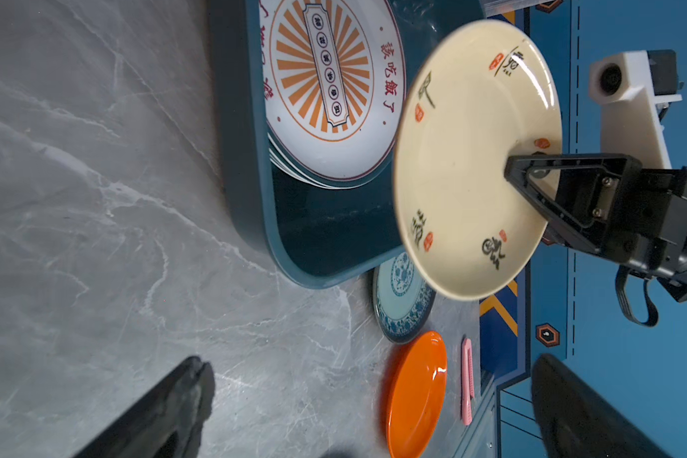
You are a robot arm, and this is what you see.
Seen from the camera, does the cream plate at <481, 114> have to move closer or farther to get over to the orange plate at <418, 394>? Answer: farther
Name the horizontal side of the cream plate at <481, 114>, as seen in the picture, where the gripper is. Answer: left
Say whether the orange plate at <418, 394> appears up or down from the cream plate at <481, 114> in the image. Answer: down
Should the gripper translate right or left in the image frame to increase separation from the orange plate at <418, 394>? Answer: left
